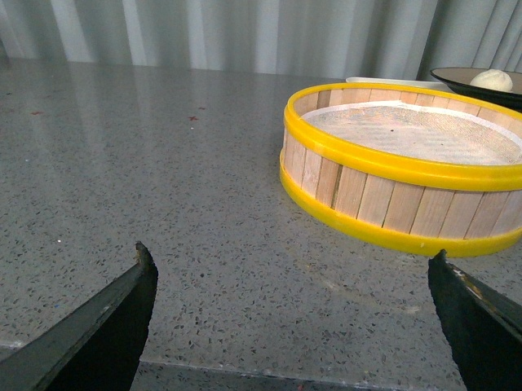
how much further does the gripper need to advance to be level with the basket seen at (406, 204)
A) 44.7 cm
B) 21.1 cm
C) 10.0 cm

C)

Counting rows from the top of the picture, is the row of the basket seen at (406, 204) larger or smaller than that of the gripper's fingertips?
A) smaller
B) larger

A)

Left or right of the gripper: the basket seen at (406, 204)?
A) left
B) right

B)

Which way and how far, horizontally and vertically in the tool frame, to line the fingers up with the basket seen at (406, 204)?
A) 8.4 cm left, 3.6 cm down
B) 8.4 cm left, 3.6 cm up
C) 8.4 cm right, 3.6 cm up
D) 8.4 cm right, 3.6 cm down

D)

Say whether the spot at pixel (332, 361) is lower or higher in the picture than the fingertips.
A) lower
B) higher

A)

